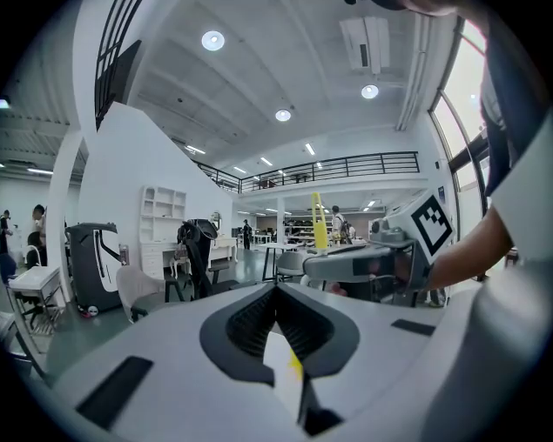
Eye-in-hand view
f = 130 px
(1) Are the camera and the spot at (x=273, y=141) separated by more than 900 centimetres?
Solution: no
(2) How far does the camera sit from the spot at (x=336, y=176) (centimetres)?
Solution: 446.4 centimetres
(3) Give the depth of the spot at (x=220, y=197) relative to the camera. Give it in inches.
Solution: 150.4 inches
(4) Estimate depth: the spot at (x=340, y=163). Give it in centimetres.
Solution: 436.7 centimetres
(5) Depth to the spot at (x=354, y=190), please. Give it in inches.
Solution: 153.9 inches
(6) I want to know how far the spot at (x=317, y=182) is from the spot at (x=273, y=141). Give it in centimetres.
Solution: 323.6 centimetres
